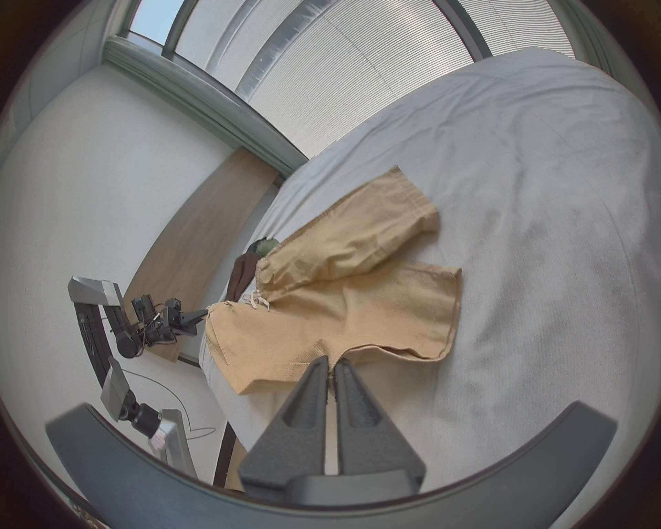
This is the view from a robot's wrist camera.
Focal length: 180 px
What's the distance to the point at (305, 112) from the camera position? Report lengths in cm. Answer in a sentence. Seen from the camera, the point at (305, 112) lies at a depth of 98.6 centimetres.
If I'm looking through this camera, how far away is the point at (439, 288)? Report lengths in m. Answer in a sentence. The point at (439, 288) sits 0.176 metres from the camera.
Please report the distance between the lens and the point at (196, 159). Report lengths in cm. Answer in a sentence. The z-distance from the camera to the point at (196, 159) is 98.0 centimetres.
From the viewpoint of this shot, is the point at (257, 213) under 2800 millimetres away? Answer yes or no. yes
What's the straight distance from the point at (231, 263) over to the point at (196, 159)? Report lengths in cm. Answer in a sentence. The point at (196, 159) lies at a distance from the point at (231, 263) of about 83.2 centimetres.
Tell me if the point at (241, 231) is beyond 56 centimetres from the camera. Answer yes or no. yes
